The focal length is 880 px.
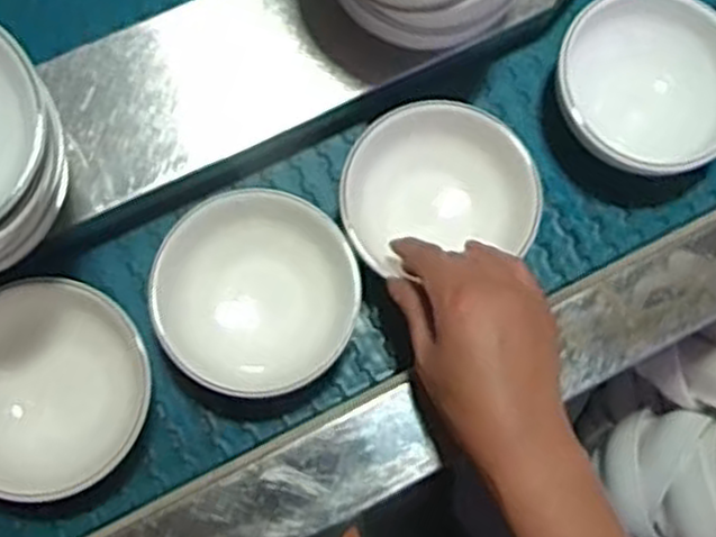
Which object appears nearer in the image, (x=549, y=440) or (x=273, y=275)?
(x=549, y=440)

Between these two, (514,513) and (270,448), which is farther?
(270,448)

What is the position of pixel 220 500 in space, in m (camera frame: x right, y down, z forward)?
(-0.073, 0.123, 0.469)

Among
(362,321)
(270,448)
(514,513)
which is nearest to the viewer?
(514,513)

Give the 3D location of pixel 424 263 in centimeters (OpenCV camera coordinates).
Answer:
(3.5, -0.3, 46.0)

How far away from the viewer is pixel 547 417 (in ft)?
1.37

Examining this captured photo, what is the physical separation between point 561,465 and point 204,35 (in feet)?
1.03

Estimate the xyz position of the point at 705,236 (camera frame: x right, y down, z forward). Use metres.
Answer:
(0.203, -0.019, 0.515)

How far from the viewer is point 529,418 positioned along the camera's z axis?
0.41m

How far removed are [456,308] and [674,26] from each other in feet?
0.81

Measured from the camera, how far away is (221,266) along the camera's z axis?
0.50m

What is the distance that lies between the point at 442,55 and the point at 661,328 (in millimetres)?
205

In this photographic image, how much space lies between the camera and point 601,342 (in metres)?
0.50

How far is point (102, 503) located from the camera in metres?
0.50

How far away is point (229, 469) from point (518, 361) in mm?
166

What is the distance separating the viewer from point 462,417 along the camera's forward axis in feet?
1.38

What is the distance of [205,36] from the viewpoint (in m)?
0.52

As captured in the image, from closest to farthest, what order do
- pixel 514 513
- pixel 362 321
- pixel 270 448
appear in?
pixel 514 513 → pixel 270 448 → pixel 362 321

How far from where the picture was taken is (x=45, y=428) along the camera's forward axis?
48.1 centimetres

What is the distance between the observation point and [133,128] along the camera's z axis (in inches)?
19.91

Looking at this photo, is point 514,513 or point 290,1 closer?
point 514,513

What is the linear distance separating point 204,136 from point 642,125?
27.6cm
